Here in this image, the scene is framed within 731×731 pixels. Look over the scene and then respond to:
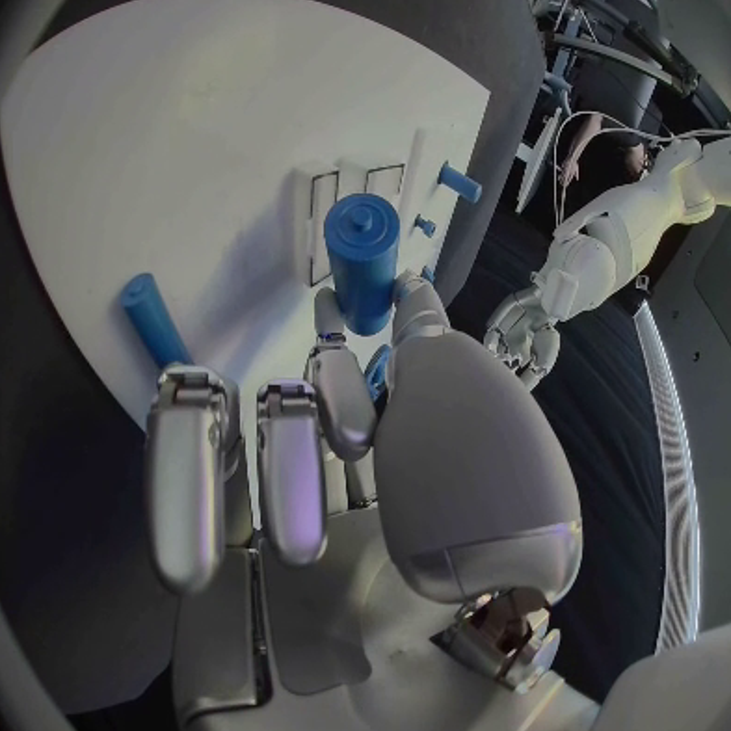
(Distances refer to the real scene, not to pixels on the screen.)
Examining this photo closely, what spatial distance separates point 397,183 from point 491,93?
0.735ft

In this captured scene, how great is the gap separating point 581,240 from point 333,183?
1.108 feet

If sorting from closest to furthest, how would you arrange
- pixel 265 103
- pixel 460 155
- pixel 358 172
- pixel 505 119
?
pixel 265 103 < pixel 358 172 < pixel 460 155 < pixel 505 119

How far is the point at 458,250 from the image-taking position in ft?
1.557

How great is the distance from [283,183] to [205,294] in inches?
2.24

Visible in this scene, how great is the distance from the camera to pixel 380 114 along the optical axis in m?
0.124

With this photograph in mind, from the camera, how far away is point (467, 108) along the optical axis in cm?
19.1

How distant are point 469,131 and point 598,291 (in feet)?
0.787

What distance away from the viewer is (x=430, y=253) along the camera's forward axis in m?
0.325

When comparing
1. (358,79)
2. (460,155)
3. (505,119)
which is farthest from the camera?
(505,119)

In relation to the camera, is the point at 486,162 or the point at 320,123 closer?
the point at 320,123

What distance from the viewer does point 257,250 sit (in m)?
0.116

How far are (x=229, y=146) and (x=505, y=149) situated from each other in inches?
21.41

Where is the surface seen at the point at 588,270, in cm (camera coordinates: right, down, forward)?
(29.2, -10.0, 23.8)

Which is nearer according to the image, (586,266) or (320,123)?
(320,123)

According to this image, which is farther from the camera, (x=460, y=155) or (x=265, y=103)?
(x=460, y=155)

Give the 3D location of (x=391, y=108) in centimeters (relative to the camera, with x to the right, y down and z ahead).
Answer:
(1.4, -13.2, 12.8)

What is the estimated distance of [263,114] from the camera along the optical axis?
0.262ft

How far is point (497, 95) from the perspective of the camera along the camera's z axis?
0.769 feet

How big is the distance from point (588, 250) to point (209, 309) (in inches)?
15.91

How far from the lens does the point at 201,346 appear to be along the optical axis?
0.380 ft

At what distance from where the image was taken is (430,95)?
5.69 inches

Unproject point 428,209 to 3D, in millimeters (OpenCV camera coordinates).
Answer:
(65, -132, 238)
